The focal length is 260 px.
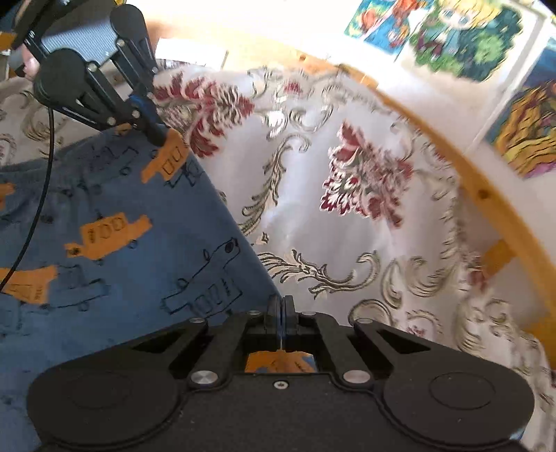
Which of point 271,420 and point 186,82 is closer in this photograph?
point 271,420

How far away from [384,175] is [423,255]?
0.408 feet

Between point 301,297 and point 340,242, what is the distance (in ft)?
0.236

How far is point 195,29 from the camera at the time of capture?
1.149ft

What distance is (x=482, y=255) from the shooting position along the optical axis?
15.53 inches

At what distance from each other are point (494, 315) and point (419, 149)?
29.9cm

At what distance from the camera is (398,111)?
1.664 feet

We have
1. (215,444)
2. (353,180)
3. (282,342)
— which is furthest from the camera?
(353,180)

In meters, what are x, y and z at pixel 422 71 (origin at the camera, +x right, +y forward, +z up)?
(0.347, 0.473, 0.416)

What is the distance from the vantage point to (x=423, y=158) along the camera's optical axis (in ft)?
1.233

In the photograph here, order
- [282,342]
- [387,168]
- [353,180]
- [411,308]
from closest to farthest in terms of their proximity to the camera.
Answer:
[282,342] < [411,308] < [353,180] < [387,168]

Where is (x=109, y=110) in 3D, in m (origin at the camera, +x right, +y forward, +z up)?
(-0.155, 0.174, 0.116)

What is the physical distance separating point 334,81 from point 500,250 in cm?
44.4

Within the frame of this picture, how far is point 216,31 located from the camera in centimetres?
37.4

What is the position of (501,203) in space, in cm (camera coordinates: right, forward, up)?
(41.3, 35.6, 6.8)

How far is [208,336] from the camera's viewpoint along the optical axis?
78mm

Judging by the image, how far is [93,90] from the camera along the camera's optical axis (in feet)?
0.496

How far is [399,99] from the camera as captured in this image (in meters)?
0.541

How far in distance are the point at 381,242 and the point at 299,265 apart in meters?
0.094

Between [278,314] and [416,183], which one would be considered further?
[416,183]

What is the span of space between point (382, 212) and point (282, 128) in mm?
174

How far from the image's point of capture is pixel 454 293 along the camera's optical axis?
0.798 ft
